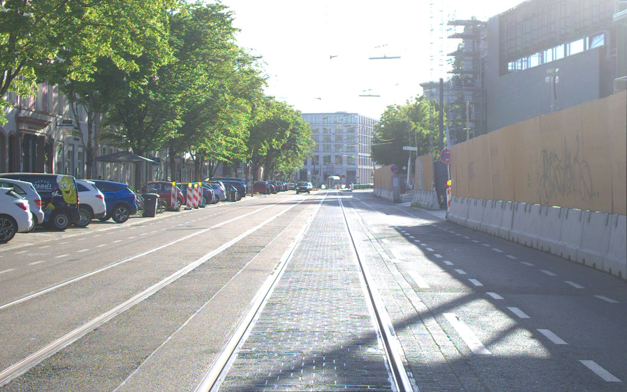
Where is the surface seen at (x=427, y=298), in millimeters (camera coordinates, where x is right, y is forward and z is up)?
(1497, 14450, -1362)

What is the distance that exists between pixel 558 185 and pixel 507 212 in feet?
24.8

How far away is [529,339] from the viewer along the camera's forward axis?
11.0 m

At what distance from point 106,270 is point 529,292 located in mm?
7085

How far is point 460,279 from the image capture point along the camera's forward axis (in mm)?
17396

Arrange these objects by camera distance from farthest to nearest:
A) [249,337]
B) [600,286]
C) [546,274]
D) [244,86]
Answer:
[244,86] → [546,274] → [600,286] → [249,337]

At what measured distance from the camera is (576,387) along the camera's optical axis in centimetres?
855

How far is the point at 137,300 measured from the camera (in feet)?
47.2

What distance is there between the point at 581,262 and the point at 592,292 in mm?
5790

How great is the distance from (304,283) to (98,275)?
11.9 ft

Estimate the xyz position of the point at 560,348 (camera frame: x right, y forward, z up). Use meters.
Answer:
(2.32, 10.42, -1.45)

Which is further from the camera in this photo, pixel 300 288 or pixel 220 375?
pixel 300 288

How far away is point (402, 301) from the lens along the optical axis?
46.4ft

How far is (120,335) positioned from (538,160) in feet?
58.7

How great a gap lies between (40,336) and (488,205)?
2697 centimetres

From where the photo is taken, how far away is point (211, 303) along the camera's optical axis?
1373cm

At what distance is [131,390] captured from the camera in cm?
801

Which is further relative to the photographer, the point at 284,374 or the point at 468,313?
the point at 468,313

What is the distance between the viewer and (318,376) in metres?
8.78

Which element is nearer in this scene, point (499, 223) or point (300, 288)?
point (300, 288)

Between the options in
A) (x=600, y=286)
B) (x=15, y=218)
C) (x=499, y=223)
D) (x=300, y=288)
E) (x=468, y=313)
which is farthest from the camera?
(x=499, y=223)

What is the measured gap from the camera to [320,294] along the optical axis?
1488 centimetres

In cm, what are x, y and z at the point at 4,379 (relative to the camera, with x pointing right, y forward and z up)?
(-233, 852, -141)
